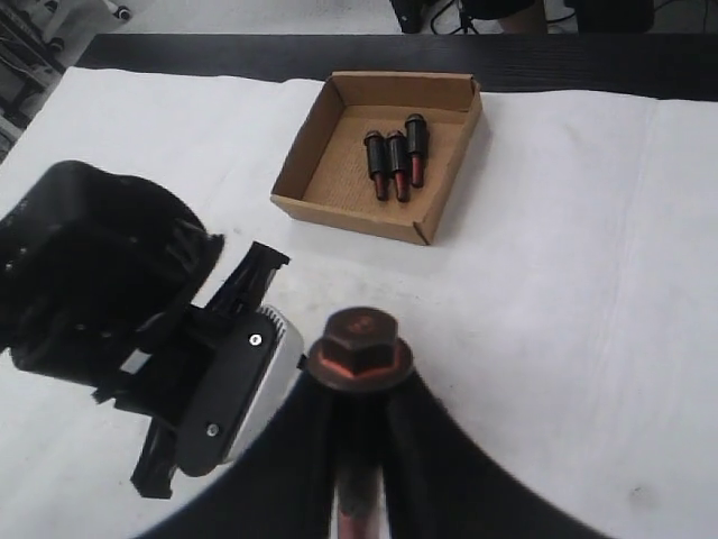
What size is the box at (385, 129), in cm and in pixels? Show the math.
Actual size ~ 16.0 cm
Endpoints: (347, 230), (407, 72)
Size in the image = sqrt((407 - 347)**2 + (230 - 72)**2) = 169 px
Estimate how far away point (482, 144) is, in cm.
49.9
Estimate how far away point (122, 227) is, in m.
0.230
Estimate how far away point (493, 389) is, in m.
0.396
